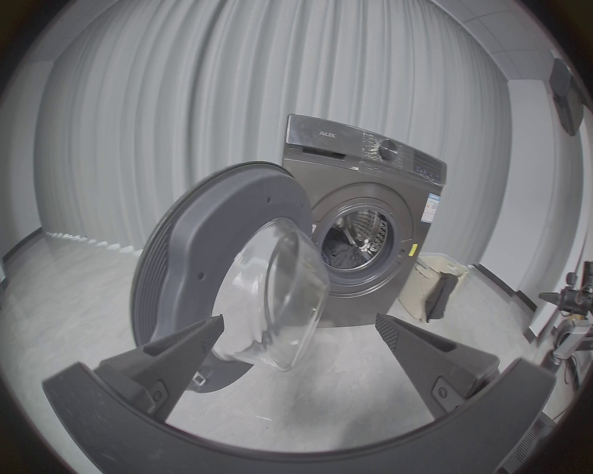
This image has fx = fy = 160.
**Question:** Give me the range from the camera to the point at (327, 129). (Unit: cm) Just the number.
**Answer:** 37.7

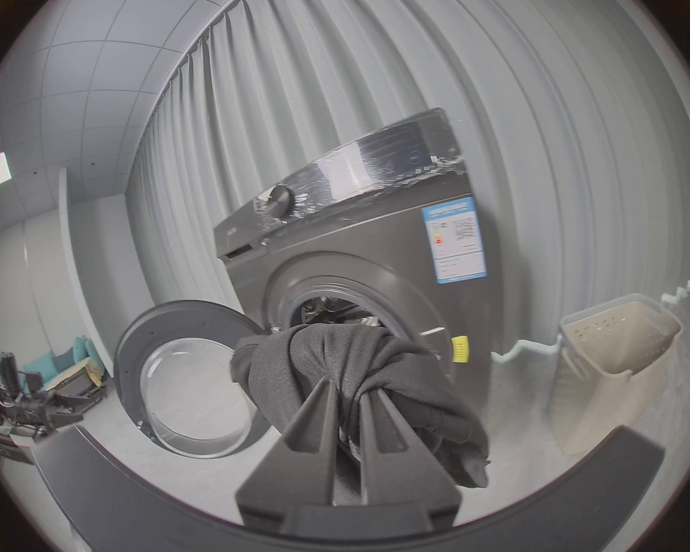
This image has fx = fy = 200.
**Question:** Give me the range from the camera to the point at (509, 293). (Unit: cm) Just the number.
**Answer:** 65.7

